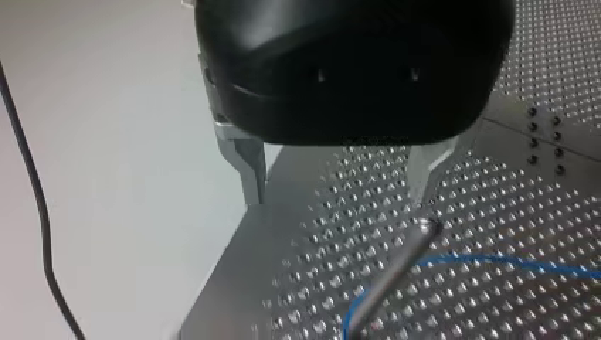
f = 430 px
(1) Distance from camera to the spot at pixel (x=287, y=238): does it exceed 90 centimetres? (Y/N)
Solution: N
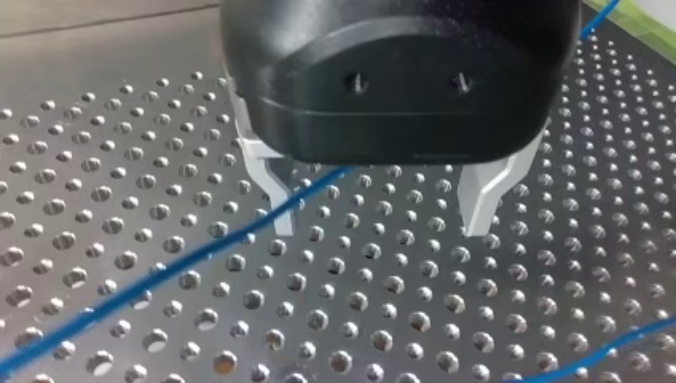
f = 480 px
(2) Distance from camera to the spot at pixel (x=83, y=278): does it exceed 32 centimetres? (Y/N)
Solution: N
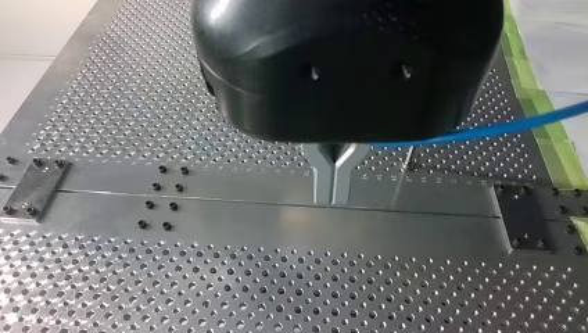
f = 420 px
(3) Distance from camera to the spot at pixel (x=169, y=147): does it exceed 40 centimetres? (Y/N)
Solution: Y
